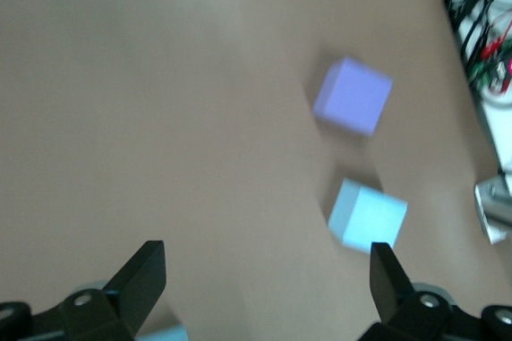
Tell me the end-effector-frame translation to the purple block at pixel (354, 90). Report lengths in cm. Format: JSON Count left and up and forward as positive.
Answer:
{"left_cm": -8.0, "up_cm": 8.6, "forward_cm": 21.6}
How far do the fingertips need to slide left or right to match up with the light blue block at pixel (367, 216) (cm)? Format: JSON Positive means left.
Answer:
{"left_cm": -9.6}
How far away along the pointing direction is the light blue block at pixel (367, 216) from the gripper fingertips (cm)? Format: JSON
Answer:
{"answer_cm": 21.2}
